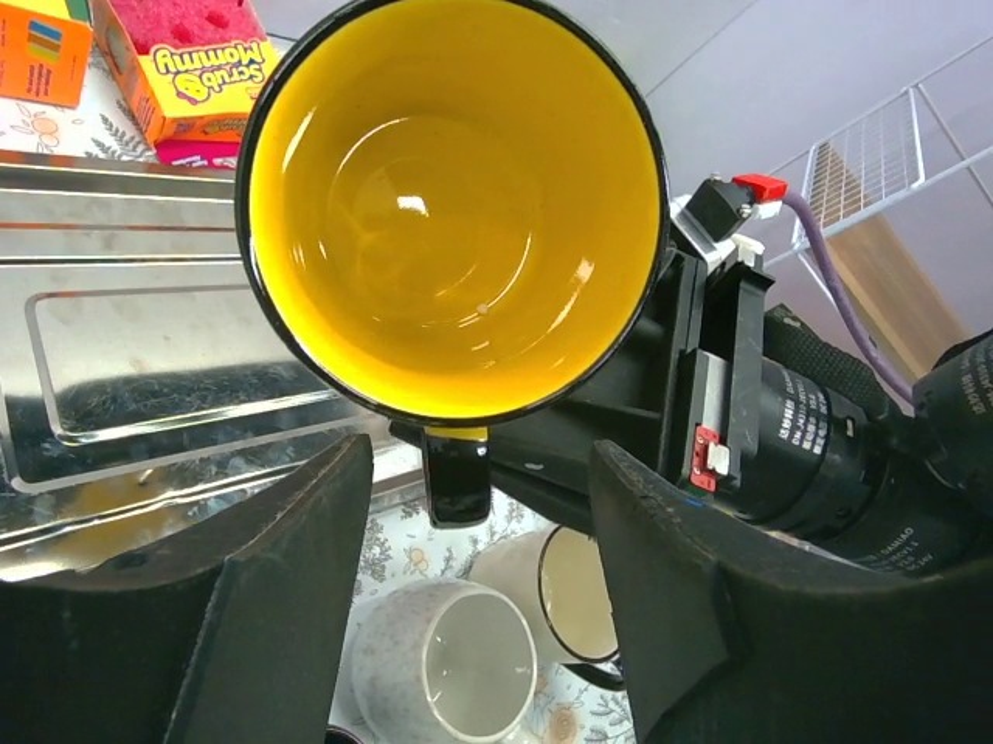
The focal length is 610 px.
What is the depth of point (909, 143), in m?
0.408
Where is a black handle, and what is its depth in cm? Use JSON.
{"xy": [456, 464], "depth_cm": 15.3}
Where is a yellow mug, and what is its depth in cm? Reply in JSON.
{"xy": [453, 205], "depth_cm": 15.4}
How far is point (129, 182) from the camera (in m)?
0.383
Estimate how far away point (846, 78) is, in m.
0.691
